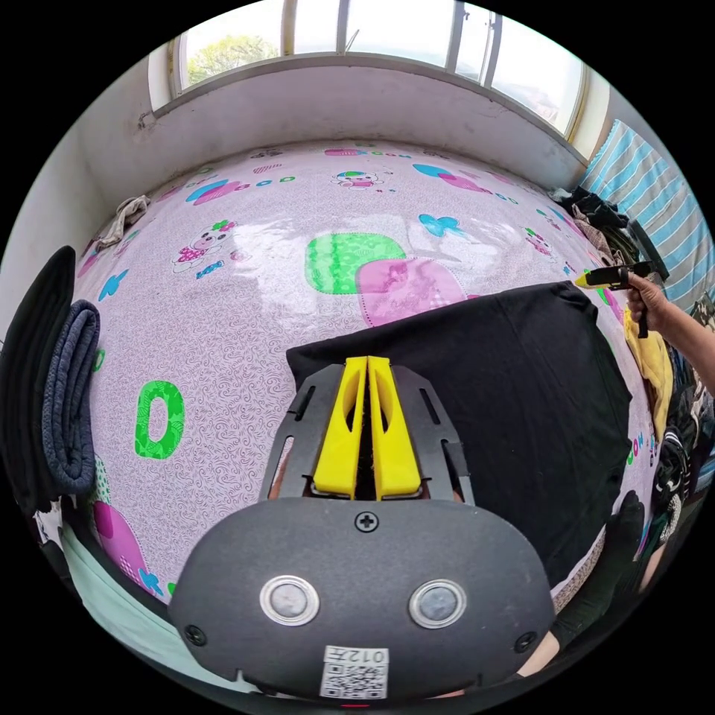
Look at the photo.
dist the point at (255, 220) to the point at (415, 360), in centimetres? 33.4 centimetres
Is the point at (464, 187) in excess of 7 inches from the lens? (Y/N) Y
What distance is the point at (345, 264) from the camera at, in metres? 0.229 metres
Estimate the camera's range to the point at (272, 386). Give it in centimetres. 16.5 centimetres
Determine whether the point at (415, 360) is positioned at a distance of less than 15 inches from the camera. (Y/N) Y
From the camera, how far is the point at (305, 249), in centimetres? 23.9 centimetres
